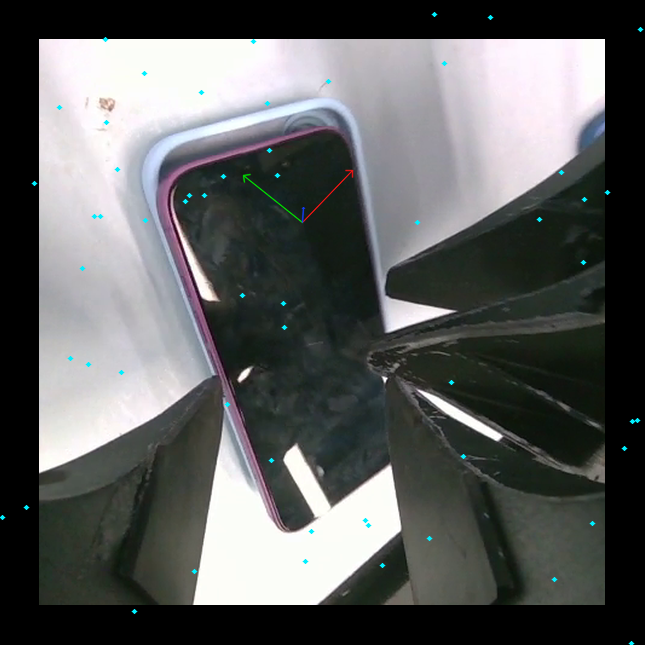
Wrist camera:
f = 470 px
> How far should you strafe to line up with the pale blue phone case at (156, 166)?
1.8 in left
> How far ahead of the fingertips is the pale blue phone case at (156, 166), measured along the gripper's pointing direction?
2.0 in
